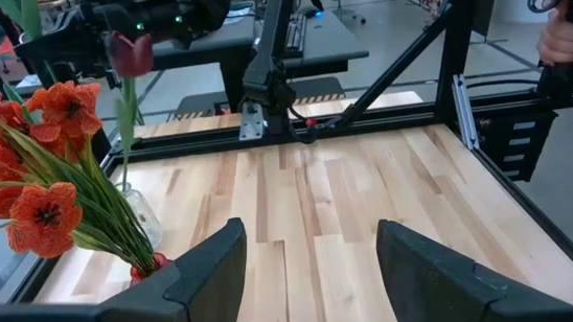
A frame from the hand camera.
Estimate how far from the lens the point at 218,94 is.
10ft
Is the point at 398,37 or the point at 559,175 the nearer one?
The point at 559,175
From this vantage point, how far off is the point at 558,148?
7ft
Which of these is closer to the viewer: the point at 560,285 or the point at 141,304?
The point at 141,304
